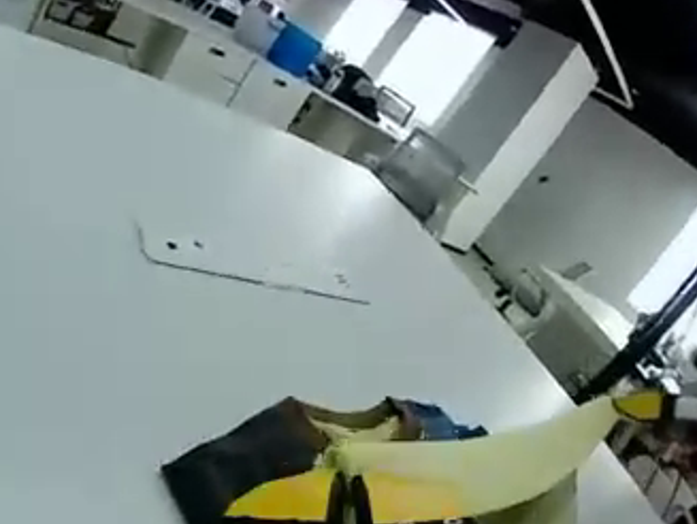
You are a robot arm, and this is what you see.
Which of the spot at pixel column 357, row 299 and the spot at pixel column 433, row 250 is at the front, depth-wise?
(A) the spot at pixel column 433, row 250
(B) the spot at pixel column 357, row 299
(B) the spot at pixel column 357, row 299
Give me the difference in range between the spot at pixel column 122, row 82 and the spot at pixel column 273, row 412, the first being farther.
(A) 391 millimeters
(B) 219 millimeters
(A) 391 millimeters
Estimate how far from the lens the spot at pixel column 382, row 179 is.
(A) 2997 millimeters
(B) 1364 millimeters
(A) 2997 millimeters
